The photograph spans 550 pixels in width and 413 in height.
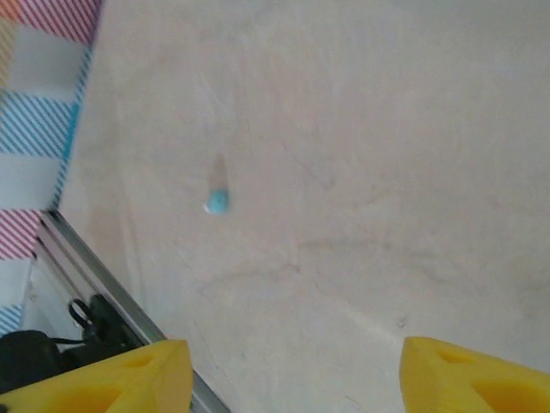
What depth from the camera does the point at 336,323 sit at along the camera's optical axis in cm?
29.0

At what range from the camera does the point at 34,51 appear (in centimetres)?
55.7

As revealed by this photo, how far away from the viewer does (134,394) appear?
0.067 meters

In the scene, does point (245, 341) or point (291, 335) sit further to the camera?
point (245, 341)

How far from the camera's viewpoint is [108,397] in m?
0.071

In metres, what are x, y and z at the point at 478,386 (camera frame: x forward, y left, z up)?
(0.068, -0.034, -0.030)

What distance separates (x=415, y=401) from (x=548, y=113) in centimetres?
19.1

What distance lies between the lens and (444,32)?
0.799ft

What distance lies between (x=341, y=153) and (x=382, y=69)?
0.206ft

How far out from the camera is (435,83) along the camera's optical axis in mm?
246

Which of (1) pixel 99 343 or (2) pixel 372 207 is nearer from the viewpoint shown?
(2) pixel 372 207

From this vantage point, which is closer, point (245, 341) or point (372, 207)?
point (372, 207)

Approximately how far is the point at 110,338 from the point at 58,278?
18.8 cm

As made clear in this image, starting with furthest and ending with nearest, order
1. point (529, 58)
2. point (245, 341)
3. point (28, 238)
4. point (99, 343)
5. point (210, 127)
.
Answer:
1. point (28, 238)
2. point (99, 343)
3. point (210, 127)
4. point (245, 341)
5. point (529, 58)

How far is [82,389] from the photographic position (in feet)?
0.235

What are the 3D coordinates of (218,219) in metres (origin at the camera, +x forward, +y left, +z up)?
(0.377, 0.052, -0.012)

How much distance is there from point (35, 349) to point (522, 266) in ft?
1.327

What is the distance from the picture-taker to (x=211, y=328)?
1.243 ft

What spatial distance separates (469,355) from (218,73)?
35.1 centimetres

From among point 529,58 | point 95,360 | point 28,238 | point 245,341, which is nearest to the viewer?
point 529,58

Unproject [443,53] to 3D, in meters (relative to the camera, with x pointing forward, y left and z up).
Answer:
(0.244, -0.102, 0.093)

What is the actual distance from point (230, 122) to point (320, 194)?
11.8 cm

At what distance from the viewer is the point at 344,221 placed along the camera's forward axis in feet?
0.944
